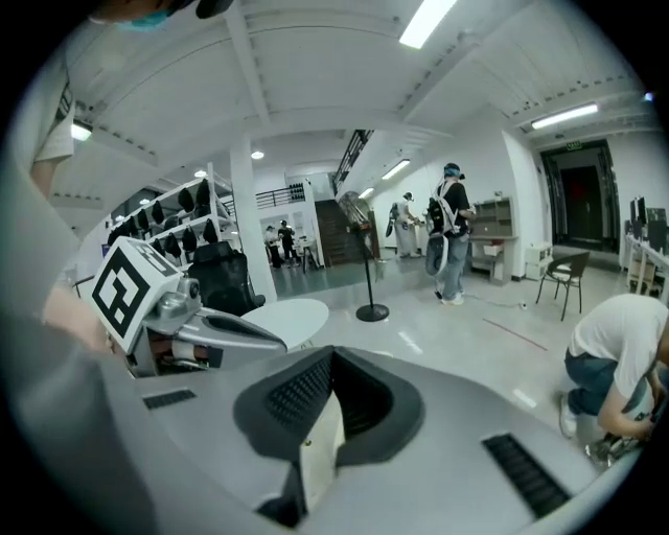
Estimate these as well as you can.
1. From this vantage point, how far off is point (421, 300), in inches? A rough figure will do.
Close to 79 in.
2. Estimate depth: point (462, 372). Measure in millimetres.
I'd estimate 808 mm.
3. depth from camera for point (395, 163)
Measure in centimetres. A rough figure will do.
Approximately 375 cm.
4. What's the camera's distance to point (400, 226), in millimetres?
The depth is 3556 mm.
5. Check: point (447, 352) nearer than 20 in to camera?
No.
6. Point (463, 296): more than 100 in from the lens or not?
No.
